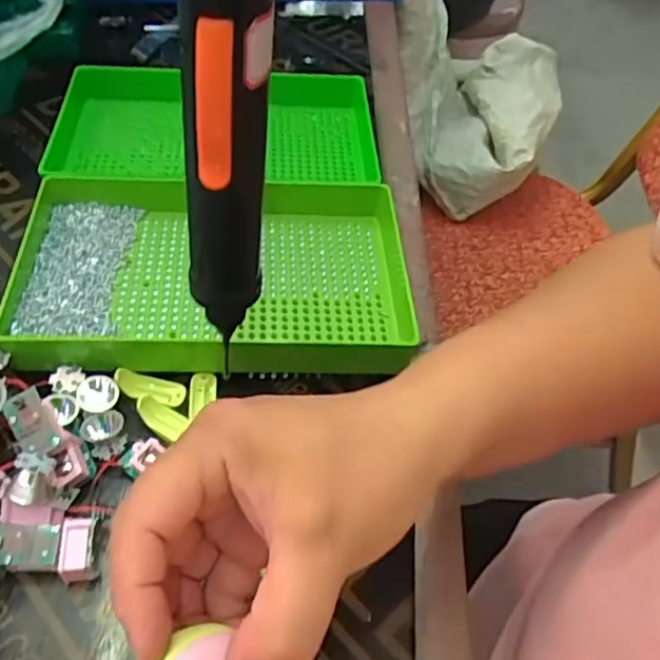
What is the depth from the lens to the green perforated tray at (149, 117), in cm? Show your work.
Opposite edges: (56, 119), (374, 132)
Real size parallel to the image plane ≈ 26.3 cm
Size in pixels = sqrt((374 - 56)^2 + (132 - 119)^2) = 318 px
Focal length ≈ 650 px
Distance = focal length * real size / size in pixels = 650 * 26.3 / 318 = 53.8 cm
